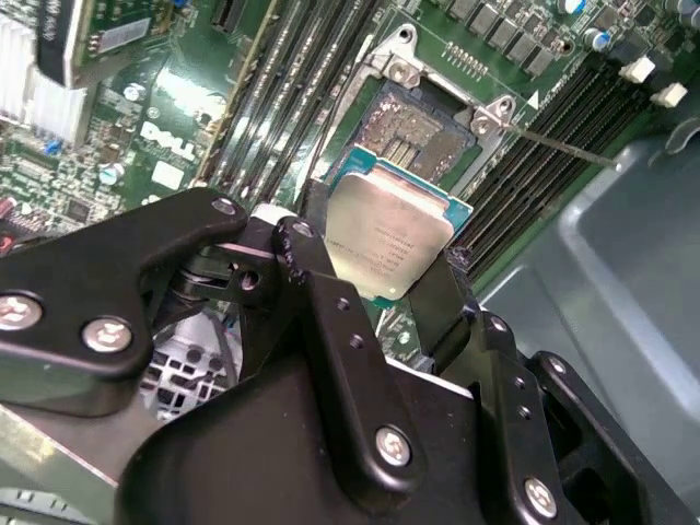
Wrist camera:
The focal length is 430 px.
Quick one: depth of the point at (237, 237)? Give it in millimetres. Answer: The camera sees the point at (237, 237) at a depth of 103 mm.
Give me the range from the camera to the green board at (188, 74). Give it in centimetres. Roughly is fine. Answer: Measured from the camera, the green board at (188, 74) is 19 cm away.
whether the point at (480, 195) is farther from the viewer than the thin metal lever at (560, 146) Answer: Yes.
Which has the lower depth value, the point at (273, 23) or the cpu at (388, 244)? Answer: Between the cpu at (388, 244) and the point at (273, 23), the nearer to the camera turns out to be the cpu at (388, 244).
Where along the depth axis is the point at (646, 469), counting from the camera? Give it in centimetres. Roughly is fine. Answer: Seen from the camera, the point at (646, 469) lies at a depth of 9 cm.
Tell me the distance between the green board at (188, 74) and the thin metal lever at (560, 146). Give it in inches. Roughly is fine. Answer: distance from the green board at (188, 74) to the thin metal lever at (560, 146) is roughly 6 in
